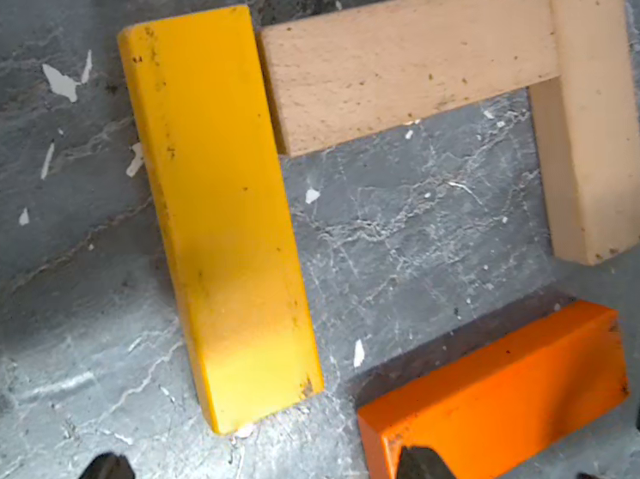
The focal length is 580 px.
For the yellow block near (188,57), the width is 1.2 inches.
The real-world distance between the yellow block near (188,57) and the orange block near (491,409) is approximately 4.8 inches.
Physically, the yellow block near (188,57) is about 3.5 inches in length.
